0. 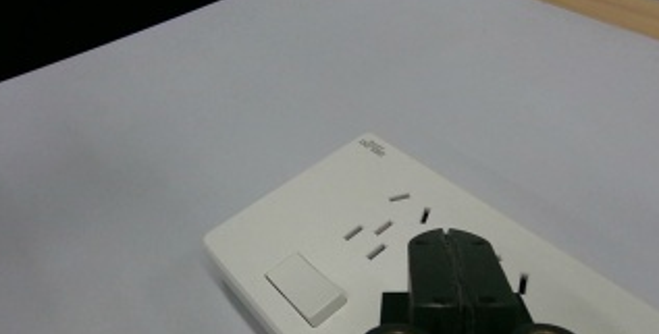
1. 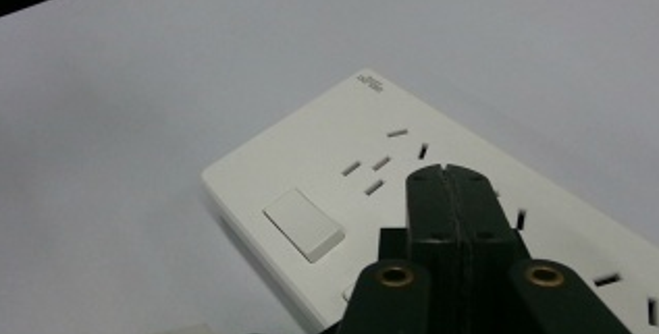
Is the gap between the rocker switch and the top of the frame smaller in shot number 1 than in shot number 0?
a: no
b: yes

b

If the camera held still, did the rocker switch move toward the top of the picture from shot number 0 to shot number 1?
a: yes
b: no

a

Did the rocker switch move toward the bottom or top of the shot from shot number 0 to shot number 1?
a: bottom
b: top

b

